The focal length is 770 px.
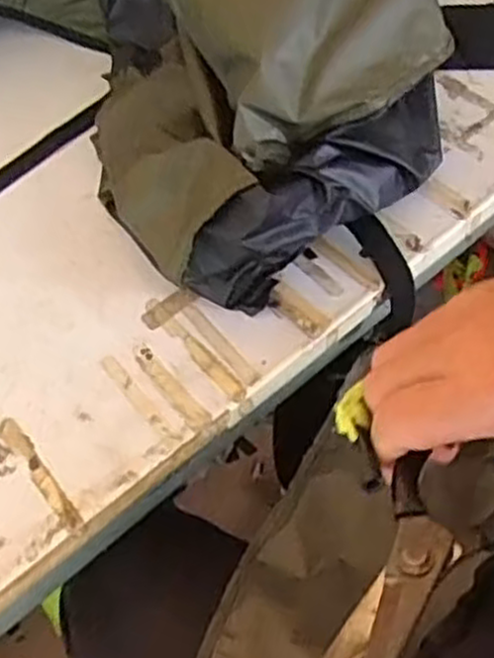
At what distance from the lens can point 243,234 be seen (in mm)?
453

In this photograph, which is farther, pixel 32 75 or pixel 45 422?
pixel 32 75

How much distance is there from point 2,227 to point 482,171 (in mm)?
350

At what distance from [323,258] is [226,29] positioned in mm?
163

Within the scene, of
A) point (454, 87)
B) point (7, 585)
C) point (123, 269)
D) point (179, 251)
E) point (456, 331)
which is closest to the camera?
point (456, 331)

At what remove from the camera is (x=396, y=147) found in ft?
1.657

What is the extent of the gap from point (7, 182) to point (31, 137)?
52mm

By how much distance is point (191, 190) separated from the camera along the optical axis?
1.536ft

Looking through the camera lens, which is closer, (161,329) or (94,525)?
(94,525)

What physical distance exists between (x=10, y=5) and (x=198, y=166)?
309mm

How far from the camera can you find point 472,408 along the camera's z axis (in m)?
0.277

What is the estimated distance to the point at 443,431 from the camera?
0.284 meters

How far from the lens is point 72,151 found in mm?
579

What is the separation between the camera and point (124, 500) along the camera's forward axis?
0.442 metres

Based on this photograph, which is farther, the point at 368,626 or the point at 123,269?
the point at 123,269

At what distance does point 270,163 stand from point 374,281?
0.102 metres

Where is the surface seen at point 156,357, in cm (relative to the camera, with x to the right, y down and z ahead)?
(-5.6, 1.7, 48.4)

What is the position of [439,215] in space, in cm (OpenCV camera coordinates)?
(13.3, -7.9, 52.3)

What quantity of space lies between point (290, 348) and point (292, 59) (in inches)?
7.13

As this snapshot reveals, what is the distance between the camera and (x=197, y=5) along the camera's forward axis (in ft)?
1.631

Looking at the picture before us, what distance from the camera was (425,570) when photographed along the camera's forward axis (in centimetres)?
26.2

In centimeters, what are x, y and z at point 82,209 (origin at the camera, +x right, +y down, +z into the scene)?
(-11.8, -8.7, 55.1)

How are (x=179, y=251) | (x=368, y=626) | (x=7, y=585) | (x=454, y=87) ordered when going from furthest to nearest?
(x=454, y=87)
(x=179, y=251)
(x=7, y=585)
(x=368, y=626)
